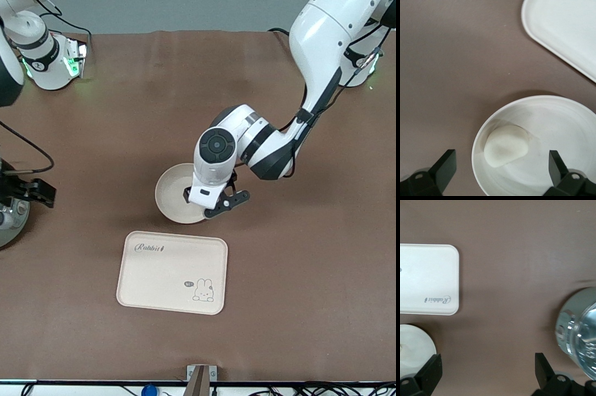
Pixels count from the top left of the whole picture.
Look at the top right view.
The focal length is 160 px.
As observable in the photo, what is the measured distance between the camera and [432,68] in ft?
0.743

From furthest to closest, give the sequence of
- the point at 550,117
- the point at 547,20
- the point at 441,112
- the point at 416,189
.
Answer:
the point at 441,112
the point at 550,117
the point at 547,20
the point at 416,189

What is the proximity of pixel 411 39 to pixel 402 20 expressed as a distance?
2.4cm

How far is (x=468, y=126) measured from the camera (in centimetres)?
24.3

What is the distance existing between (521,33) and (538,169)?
20.2 centimetres

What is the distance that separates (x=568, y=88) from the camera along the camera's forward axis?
20.9 cm

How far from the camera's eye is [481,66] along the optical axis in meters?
0.217

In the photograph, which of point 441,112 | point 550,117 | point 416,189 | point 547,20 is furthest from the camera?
point 441,112

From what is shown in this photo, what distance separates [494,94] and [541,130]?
86 millimetres

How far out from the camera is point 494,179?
24.6 cm

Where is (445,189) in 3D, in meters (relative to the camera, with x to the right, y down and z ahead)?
(-0.090, 0.158, 0.277)

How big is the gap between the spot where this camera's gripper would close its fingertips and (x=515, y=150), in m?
0.044

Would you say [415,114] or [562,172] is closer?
[562,172]

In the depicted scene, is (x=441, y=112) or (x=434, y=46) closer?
(x=434, y=46)

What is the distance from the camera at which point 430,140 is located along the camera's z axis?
0.840 ft

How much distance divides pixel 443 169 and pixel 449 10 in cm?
18.5

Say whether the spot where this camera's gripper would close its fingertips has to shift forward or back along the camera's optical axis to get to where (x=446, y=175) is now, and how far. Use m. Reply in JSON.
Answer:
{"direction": "back", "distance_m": 0.031}

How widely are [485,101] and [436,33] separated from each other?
4.29 inches

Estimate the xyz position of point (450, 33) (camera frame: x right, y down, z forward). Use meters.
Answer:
(-0.061, -0.084, 0.212)

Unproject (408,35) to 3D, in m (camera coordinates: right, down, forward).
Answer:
(-0.117, -0.082, 0.220)

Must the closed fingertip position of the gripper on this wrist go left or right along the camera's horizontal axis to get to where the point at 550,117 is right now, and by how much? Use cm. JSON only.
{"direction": "right", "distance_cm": 6.9}

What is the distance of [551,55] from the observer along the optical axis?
20.2cm

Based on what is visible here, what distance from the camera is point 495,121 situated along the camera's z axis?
0.228m

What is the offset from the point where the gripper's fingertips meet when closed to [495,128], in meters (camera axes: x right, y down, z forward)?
(-0.008, -0.019, 0.071)

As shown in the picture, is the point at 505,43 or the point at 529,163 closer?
the point at 505,43

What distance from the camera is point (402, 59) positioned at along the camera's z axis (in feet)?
0.751

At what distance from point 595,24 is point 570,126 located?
13.7 cm
